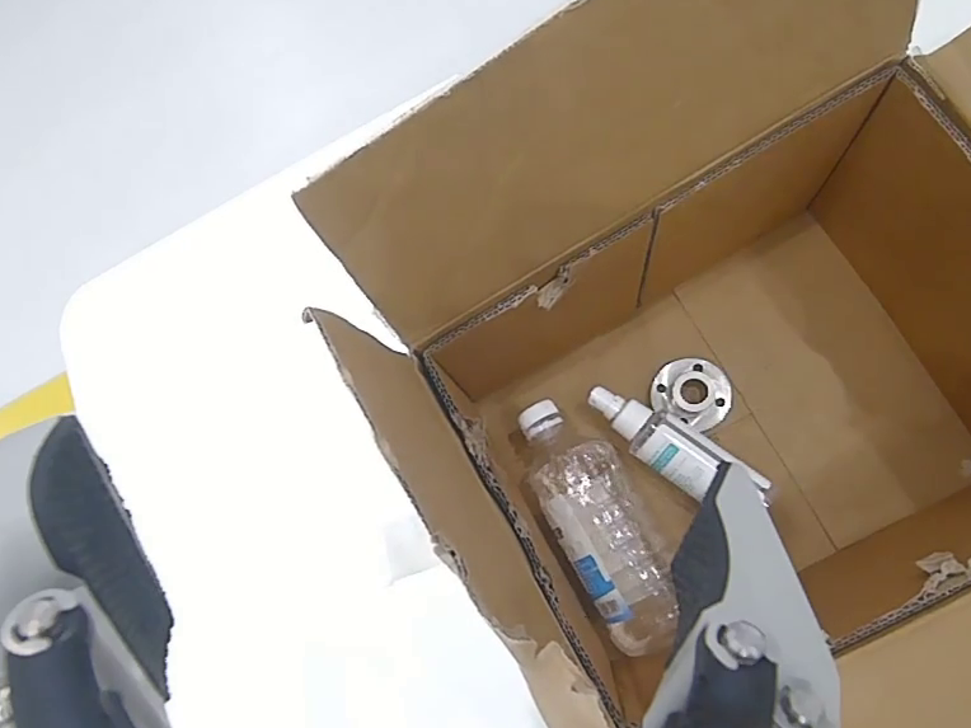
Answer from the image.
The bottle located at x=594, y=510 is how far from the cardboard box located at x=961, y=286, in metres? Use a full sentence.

The estimated distance from the bottle located at x=594, y=510 to the cardboard box located at x=961, y=286 is 0.256 metres.

